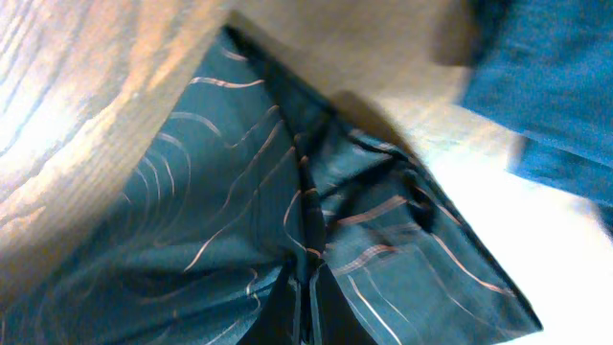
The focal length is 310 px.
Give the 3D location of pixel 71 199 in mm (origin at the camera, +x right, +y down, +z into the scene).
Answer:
(-168, 21, 223)

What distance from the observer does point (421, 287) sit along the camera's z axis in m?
0.168

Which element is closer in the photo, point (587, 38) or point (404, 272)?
point (587, 38)

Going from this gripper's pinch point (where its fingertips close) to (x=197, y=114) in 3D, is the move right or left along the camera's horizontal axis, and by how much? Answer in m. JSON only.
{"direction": "left", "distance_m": 0.059}

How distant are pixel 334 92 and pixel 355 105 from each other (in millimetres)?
12

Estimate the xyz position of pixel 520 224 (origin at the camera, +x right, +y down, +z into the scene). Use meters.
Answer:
(0.106, 0.026, 0.151)

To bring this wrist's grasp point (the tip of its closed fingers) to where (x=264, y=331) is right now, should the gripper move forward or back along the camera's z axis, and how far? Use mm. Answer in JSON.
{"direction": "back", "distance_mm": 38}

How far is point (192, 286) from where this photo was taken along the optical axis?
19.5cm

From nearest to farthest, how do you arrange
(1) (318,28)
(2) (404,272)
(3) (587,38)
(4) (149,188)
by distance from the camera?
(3) (587,38)
(1) (318,28)
(2) (404,272)
(4) (149,188)

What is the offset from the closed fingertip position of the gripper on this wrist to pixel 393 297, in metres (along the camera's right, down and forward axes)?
(0.050, 0.036, 0.078)

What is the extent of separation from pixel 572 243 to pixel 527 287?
0.031 metres

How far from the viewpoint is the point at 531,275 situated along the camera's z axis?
15.7 centimetres

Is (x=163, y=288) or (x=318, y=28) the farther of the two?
(x=163, y=288)

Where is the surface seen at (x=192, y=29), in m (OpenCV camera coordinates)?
(-0.058, -0.075, 0.162)

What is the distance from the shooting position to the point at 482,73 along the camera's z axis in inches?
4.26

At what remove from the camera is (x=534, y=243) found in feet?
0.498

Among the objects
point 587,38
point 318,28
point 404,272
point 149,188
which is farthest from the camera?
point 149,188

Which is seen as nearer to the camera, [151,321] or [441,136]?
[441,136]

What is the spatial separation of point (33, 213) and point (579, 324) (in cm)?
36.3

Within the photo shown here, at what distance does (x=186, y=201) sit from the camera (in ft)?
0.619

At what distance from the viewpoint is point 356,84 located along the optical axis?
15.0 cm

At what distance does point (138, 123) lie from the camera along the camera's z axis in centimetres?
19.0

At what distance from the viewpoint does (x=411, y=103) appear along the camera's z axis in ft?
0.481

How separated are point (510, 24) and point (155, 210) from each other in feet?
0.669

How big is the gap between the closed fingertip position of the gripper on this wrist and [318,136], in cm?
8.1

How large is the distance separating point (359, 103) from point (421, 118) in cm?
3.0
